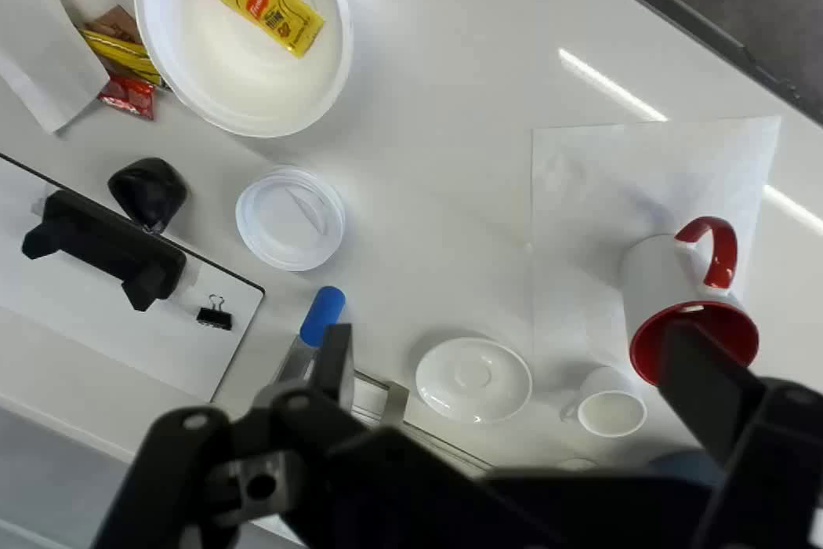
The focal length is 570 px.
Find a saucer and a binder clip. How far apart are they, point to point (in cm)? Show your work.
Saucer: at (475, 379), depth ≈ 61.7 cm
Binder clip: at (214, 316), depth ≈ 62.2 cm
Difference in the image plane ≈ 29.0 cm
Depth difference = 62.2 − 61.7 = 0.5 cm
Total distance = √(difference in the image plane² + depth difference²) = √(29.0² + 0.5²) = 29.0 cm
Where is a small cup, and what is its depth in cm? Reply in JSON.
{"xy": [610, 407], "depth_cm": 57.9}
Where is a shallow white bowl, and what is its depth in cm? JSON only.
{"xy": [241, 78], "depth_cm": 46.4}
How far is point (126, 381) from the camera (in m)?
0.703
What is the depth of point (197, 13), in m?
0.443
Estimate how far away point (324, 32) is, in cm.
44.2
